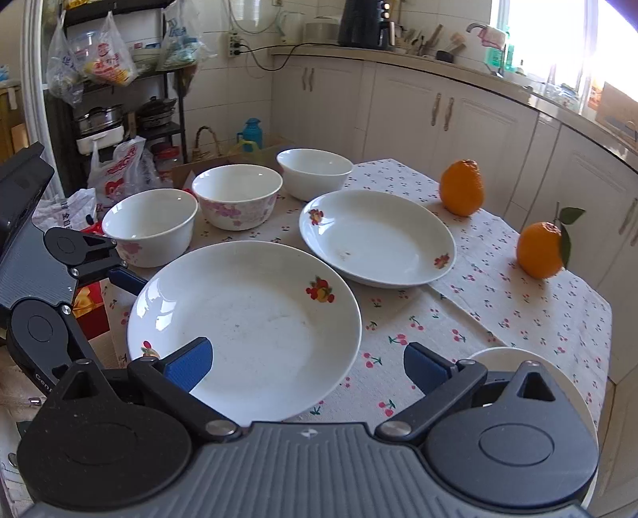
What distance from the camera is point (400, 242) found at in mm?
369

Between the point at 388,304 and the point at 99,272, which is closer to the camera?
the point at 99,272

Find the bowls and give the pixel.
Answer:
[237, 195]

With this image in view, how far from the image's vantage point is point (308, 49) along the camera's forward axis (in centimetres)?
130.6

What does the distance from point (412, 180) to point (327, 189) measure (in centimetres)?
23.6

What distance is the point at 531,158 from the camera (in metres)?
0.756

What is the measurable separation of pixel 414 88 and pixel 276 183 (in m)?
1.042

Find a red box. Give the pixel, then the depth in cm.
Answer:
[90, 307], 40.2 cm

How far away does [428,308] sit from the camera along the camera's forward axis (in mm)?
286

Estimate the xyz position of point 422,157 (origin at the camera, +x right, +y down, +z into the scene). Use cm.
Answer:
(48.3, -49.4, 113.4)

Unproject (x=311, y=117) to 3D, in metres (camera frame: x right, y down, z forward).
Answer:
(0.015, -0.909, 1.568)

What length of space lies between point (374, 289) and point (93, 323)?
17.82 inches

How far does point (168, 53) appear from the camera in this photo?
3.036 ft

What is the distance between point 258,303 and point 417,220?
234 millimetres

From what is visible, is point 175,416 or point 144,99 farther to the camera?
point 144,99

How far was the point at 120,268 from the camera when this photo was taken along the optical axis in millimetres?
222

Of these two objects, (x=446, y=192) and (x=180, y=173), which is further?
(x=180, y=173)

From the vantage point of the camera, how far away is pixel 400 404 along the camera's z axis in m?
0.207

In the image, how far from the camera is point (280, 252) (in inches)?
11.26
